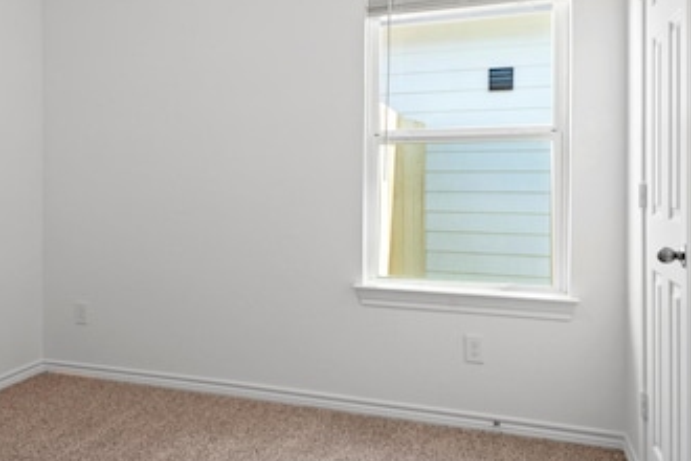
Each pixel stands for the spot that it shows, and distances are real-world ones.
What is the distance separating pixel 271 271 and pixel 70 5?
6.15ft

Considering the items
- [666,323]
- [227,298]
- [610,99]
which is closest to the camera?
[666,323]

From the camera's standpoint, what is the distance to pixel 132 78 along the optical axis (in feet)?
11.8

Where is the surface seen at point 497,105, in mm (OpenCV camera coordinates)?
(671, -569, 3239)

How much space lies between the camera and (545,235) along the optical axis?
3242mm

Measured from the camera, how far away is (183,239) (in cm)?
359

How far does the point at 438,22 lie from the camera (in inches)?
129

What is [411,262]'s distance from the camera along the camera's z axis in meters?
3.42

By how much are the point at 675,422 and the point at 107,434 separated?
7.03 ft

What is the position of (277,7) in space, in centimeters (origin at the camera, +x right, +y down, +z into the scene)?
(-34, -110, 336)

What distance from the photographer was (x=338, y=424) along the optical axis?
10.6 ft

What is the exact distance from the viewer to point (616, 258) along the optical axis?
3059mm

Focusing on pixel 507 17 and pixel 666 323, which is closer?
pixel 666 323

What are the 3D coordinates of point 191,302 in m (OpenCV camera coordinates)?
(-0.81, 0.38, 3.60)

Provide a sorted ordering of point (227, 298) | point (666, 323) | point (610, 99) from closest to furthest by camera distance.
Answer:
1. point (666, 323)
2. point (610, 99)
3. point (227, 298)

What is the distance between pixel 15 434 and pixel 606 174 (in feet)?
8.98

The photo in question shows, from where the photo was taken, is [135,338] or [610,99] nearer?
[610,99]

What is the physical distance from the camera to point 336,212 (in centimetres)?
336

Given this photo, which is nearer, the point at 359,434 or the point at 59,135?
the point at 359,434

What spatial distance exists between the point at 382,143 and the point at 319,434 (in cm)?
136

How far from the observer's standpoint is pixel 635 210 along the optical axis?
276 centimetres

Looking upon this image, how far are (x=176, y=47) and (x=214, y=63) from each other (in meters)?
0.24

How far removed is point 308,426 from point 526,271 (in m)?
1.20
